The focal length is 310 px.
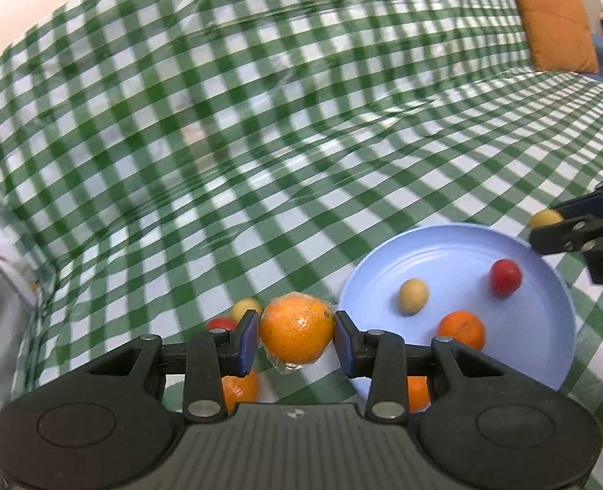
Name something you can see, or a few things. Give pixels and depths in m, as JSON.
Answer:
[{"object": "large orange", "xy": [297, 327], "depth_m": 0.146}, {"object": "green checked cloth", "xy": [265, 151], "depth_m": 0.536}, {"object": "blue plate", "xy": [559, 298], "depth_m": 0.195}]

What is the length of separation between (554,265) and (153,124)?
0.579 metres

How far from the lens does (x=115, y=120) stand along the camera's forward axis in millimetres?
405

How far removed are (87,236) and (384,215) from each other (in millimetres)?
481

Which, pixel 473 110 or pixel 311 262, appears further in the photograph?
pixel 473 110

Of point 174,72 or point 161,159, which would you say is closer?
point 174,72

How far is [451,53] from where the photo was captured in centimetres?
58.1

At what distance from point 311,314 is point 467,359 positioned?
0.083 metres

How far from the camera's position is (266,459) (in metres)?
0.046

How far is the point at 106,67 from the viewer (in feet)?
1.214

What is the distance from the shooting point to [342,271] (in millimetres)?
311

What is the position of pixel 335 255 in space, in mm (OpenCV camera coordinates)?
(36, 11, 327)

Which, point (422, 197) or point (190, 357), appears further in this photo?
point (422, 197)

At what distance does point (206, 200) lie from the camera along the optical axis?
18.43 inches

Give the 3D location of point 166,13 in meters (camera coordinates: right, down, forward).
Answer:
(-0.222, -0.381, 0.373)

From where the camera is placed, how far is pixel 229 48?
0.440m

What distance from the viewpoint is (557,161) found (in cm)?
34.4

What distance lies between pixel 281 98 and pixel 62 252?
482 millimetres
